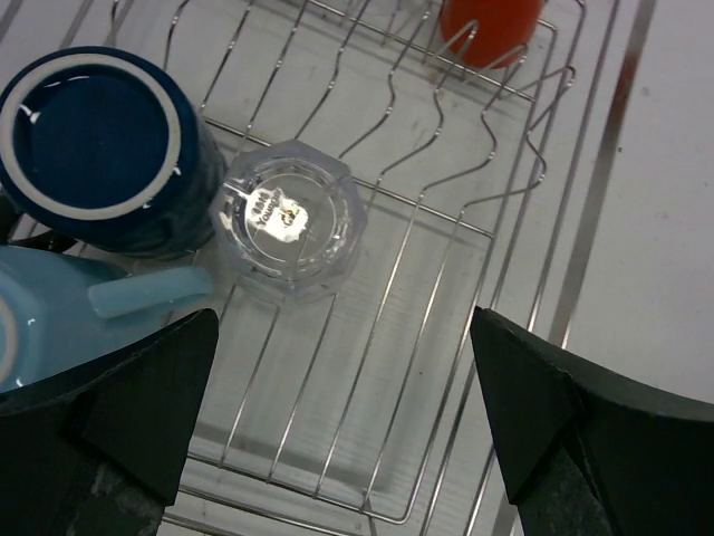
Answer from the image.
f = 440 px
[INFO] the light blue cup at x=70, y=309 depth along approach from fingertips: 16 millimeters
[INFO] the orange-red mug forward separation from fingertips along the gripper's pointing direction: 214 millimeters
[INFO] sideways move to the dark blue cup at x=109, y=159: Left: 97 millimeters
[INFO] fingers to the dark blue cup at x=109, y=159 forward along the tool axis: 74 millimeters
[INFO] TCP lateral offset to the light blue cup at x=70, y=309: Left: 101 millimeters
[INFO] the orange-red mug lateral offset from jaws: Right: 99 millimeters
